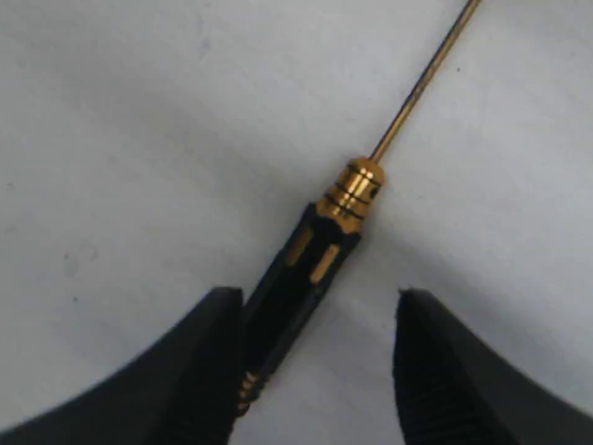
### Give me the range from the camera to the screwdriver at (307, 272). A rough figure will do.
0.16 m

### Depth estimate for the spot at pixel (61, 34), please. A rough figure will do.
0.18 m

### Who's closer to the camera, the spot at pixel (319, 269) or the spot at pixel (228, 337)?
the spot at pixel (228, 337)

